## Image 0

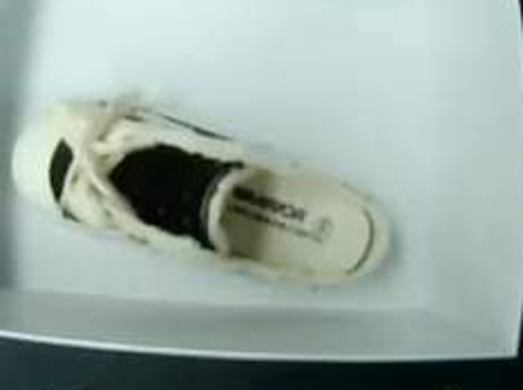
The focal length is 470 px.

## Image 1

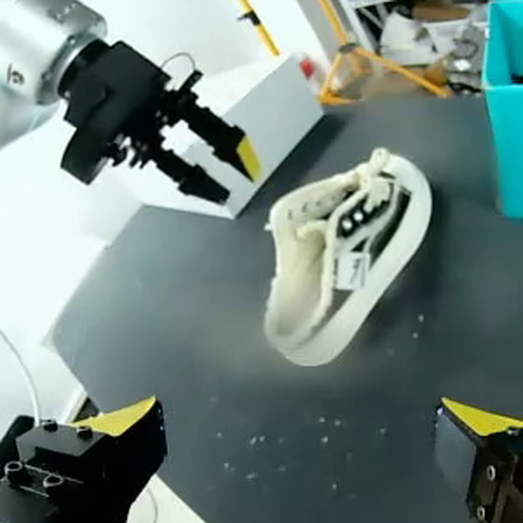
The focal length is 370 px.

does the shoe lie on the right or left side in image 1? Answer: Right.
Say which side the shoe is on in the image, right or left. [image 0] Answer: Left.
